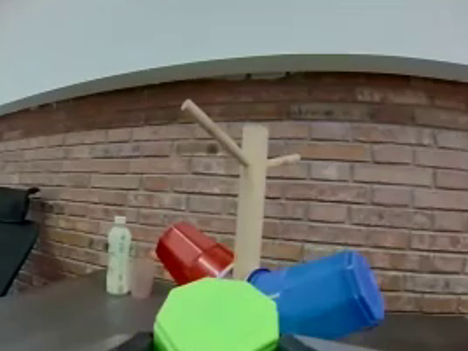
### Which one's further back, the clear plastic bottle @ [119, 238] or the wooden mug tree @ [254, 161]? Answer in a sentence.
When the clear plastic bottle @ [119, 238] and the wooden mug tree @ [254, 161] are compared by camera distance, the farther is the clear plastic bottle.

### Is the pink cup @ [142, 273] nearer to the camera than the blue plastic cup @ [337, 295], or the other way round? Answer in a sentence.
Checking the blue plastic cup @ [337, 295] against the pink cup @ [142, 273], the one with less depth is the blue plastic cup.

